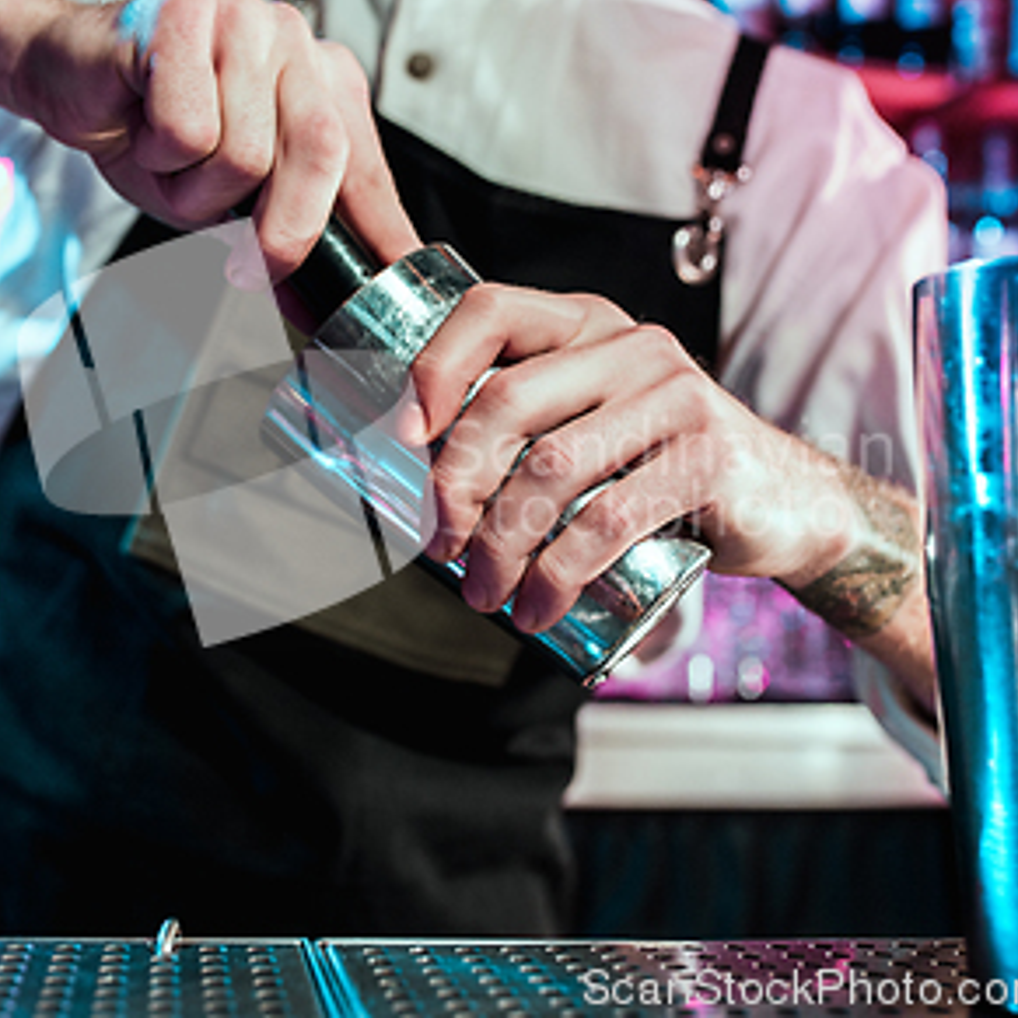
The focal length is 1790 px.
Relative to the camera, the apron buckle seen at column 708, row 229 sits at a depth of 75 cm.
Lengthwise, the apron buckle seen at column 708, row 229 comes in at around 5 cm.
